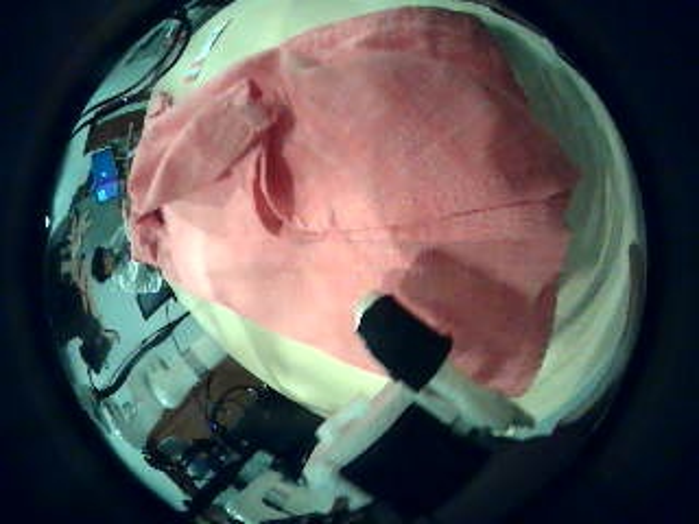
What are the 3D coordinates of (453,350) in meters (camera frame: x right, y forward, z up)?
(0.066, 0.079, -0.056)

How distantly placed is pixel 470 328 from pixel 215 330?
1.458 ft

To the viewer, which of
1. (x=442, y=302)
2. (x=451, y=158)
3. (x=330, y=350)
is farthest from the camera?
(x=330, y=350)

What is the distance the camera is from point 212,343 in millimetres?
371

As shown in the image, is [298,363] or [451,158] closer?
[451,158]

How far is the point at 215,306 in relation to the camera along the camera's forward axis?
8.29 inches

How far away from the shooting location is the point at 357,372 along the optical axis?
12.5 centimetres

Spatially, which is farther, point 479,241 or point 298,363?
point 298,363

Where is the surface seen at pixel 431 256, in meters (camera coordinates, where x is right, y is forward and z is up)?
(0.037, 0.064, 0.000)

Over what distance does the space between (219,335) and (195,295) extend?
0.105 m

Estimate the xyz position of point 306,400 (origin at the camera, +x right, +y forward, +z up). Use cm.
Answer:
(-6.9, 24.1, -26.8)

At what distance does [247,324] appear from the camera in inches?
6.85

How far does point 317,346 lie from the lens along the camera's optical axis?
12.8 centimetres

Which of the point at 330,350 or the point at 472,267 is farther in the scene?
the point at 330,350

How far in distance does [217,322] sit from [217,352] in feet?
0.835

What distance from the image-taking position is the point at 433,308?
0.073m

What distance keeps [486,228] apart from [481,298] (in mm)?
33

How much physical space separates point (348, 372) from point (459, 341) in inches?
3.95

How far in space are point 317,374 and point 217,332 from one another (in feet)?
0.954

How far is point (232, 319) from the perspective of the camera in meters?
0.194

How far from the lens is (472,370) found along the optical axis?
0.079 metres

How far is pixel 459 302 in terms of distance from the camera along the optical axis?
67 millimetres

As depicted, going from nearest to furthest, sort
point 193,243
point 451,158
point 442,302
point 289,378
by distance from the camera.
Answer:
point 451,158
point 442,302
point 193,243
point 289,378
